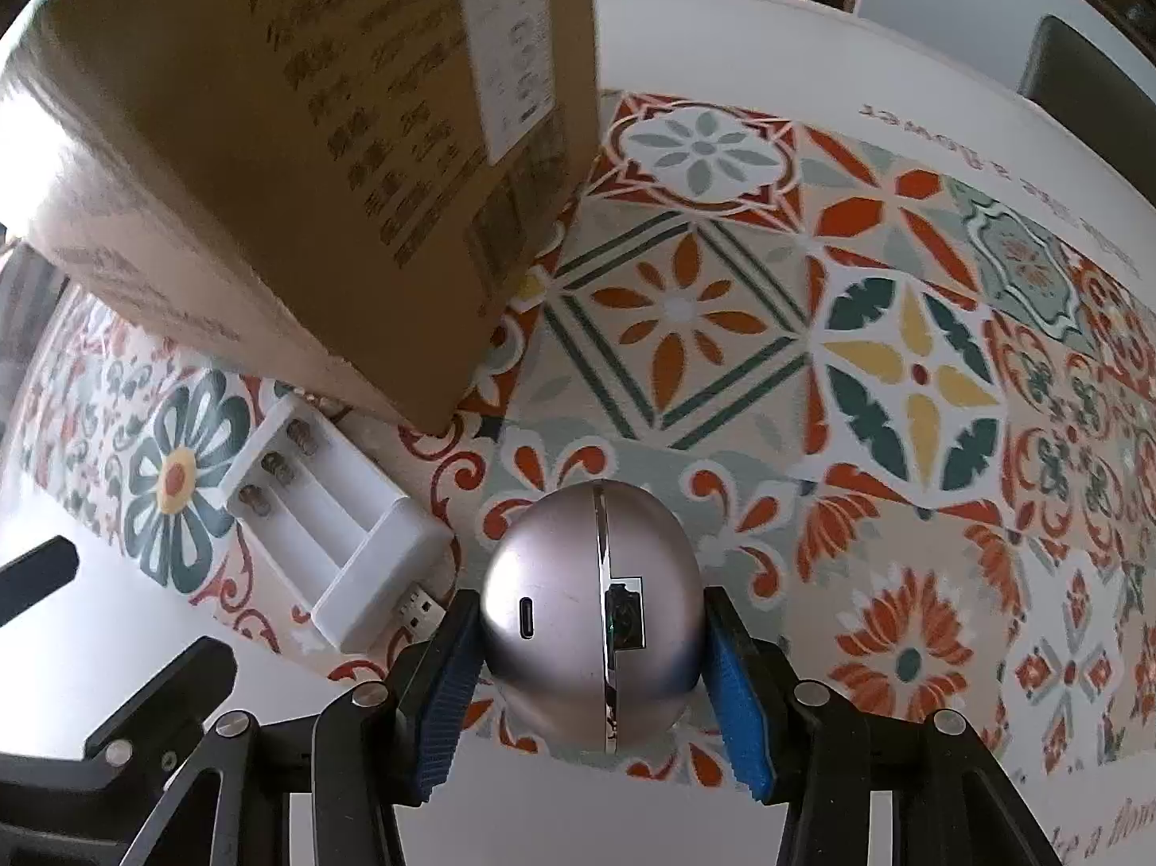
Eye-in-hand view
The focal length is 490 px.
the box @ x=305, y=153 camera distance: 5.4 cm
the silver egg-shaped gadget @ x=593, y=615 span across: 4.8 cm
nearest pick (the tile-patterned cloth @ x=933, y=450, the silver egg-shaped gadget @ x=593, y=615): the silver egg-shaped gadget
